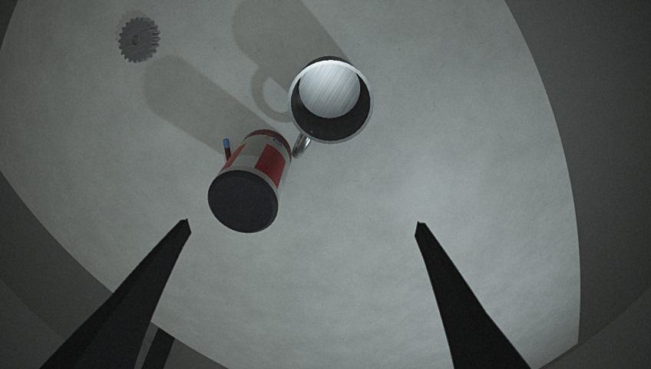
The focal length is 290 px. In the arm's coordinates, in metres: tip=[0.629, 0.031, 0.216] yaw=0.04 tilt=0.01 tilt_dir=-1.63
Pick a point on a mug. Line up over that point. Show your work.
Mug: pixel (328, 103)
Where the gripper would land: (316, 101)
Error right in the image ≈ 0.014 m
Error up in the image ≈ -0.002 m
Image right, in the arm's axes = (cos(yaw), sin(yaw)) = (cos(0.04), sin(0.04)) = (0.999, 0.040)
Image up, in the arm's axes = (-sin(yaw), cos(yaw)) = (-0.040, 0.999)
Move = error right · image right + error up · image up = 0.014 · (0.999, 0.040) + (-0.002) · (-0.040, 0.999) = (0.014, -0.001) m
Goal = tip + move = (0.629, 0.031) + (0.014, -0.001) = (0.643, 0.030) m
Distance to move = √(0.014² + (-0.001)²) = 0.014 m
Lined up already (within 0.02 m)? 0.014 < 0.02, so yes
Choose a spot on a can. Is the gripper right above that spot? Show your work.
Can: pixel (251, 183)
Where the gripper would land: (316, 101)
Error right in the image ≈ -0.052 m
Error up in the image ≈ -0.043 m
Image right, in the arm's axes = (cos(yaw), sin(yaw)) = (cos(0.04), sin(0.04)) = (0.999, 0.040)
Image up, in the arm's axes = (-sin(yaw), cos(yaw)) = (-0.040, 0.999)
Move = error right · image right + error up · image up = -0.052 · (0.999, 0.040) + (-0.043) · (-0.040, 0.999) = (-0.050, -0.045) m
Goal = tip + move = (0.629, 0.031) + (-0.050, -0.045) = (0.579, -0.014) m
Distance to move = √((-0.050)² + (-0.045)²) = 0.067 m
Lined up (within 0.02 m)? 0.067 ≥ 0.02, so no
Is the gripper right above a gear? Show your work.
Gear: pixel (132, 39)
Where the gripper would land: (316, 101)
Error right in the image ≈ -0.225 m
Error up in the image ≈ 0.097 m
Image right, in the arm's axes = (cos(yaw), sin(yaw)) = (cos(0.04), sin(0.04)) = (0.999, 0.040)
Image up, in the arm's axes = (-sin(yaw), cos(yaw)) = (-0.040, 0.999)
Move = error right · image right + error up · image up = -0.225 · (0.999, 0.040) + 0.097 · (-0.040, 0.999) = (-0.229, 0.088) m
Goal = tip + move = (0.629, 0.031) + (-0.229, 0.088) = (0.400, 0.119) m
Distance to move = √((-0.229)² + 0.088²) = 0.245 m
Lined up (within 0.02 m)? 0.245 ≥ 0.02, so no
